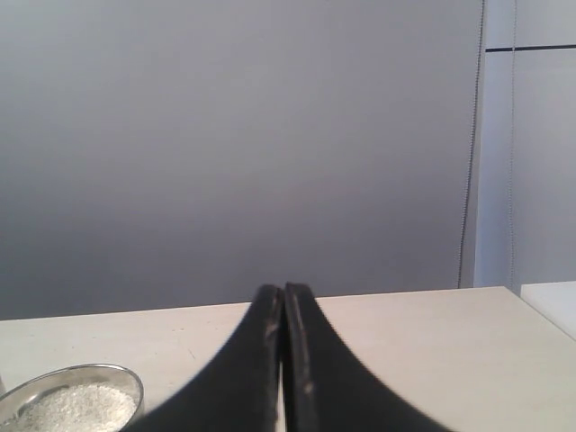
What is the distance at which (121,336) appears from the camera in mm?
642

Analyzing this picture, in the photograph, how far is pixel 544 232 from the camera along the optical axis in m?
0.922

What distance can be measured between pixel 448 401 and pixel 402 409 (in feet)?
1.513

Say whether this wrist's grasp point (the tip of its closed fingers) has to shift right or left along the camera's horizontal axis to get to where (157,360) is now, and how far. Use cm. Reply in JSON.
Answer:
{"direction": "left", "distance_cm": 16.5}

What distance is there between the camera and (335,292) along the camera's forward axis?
1.002 m

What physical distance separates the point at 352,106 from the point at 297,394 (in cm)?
85.9

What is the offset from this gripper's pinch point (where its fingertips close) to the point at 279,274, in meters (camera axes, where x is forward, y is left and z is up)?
(0.856, 0.016, -0.139)

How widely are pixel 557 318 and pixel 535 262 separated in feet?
1.239

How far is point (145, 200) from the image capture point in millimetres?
901

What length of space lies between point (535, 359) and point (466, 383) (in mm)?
99

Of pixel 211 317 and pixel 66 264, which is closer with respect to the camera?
pixel 211 317

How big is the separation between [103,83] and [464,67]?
2.315ft

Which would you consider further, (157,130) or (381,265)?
(381,265)

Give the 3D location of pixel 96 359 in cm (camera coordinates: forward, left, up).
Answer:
(58.6, 24.9, -21.2)

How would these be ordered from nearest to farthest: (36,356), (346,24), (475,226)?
(36,356)
(346,24)
(475,226)

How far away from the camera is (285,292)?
4.34 inches

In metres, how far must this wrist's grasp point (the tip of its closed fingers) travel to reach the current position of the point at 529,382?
0.479

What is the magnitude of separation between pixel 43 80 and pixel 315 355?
0.906m

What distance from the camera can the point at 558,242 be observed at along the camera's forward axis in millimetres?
919

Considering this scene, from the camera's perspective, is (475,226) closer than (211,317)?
No

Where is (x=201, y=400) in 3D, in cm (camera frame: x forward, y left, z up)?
(6.7, 1.3, -3.0)

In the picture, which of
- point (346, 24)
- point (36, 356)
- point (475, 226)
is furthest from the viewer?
point (475, 226)

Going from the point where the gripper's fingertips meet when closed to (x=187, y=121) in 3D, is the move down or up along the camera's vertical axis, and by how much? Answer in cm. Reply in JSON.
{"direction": "up", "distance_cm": 18.0}

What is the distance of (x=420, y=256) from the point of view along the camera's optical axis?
0.997 metres

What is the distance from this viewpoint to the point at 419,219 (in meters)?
0.976

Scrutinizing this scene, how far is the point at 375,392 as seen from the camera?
7.1 centimetres

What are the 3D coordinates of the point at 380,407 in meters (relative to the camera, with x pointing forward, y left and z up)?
(0.066, -0.014, -0.031)
